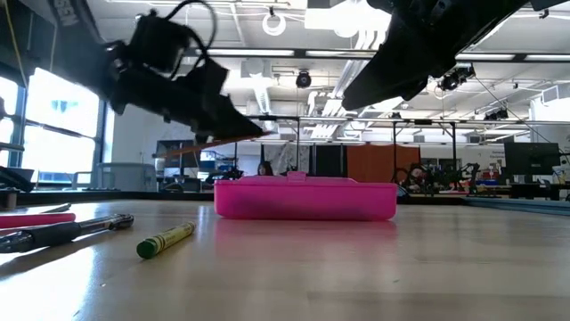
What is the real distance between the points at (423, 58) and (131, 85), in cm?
36.2
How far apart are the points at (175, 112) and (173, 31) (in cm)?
11.8
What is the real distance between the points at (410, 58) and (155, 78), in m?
0.334
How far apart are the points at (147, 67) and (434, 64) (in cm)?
39.3
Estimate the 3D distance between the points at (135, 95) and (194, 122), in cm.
8.6
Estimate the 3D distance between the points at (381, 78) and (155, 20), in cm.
34.0
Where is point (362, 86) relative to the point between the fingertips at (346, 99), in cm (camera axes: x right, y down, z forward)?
0.9, -0.7, -2.0
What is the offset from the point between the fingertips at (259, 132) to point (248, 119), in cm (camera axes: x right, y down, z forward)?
-1.7, -1.8, -1.6
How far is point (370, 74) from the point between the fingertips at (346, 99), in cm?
3.3
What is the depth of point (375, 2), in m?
0.299
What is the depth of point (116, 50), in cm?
39.0
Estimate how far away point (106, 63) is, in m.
0.389
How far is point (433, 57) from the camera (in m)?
0.228
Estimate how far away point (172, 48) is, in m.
0.425
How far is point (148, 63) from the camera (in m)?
0.422
